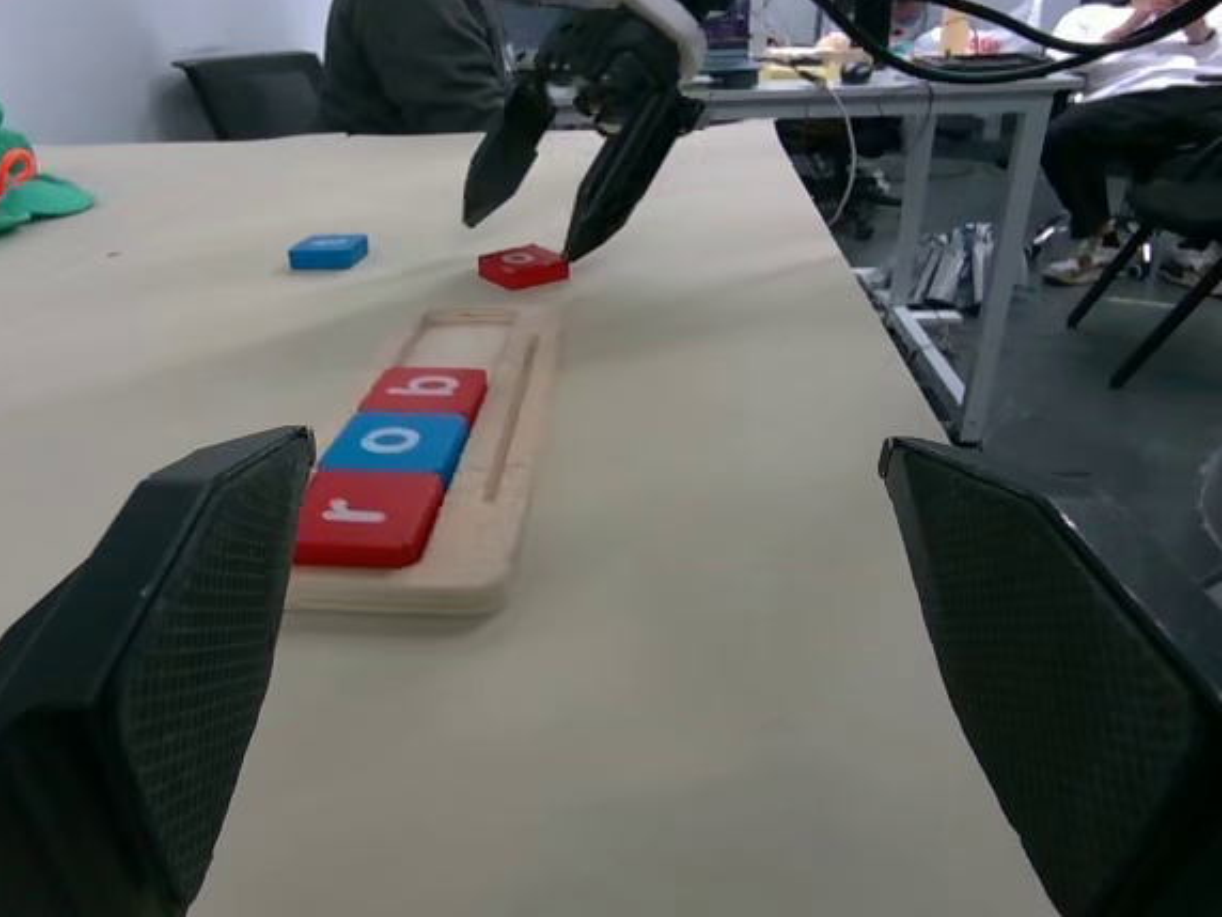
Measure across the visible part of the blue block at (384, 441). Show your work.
Actual size ≈ 3.2 cm
Edge pixels: (337, 436), (463, 451)
Size in pixels = √((463 - 337)² + (451 - 436)²) = 127 px
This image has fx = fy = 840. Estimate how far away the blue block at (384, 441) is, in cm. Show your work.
Distance = focal length × actual size / size in pixels = 840 × 3.2 / 127 = 21.2 cm
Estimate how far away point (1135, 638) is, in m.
0.06
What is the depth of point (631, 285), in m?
0.34
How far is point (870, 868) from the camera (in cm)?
10.2
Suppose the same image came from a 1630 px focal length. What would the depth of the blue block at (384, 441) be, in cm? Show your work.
Distance = focal length × actual size / size in pixels = 1630 × 3.2 / 127 = 41.1 cm
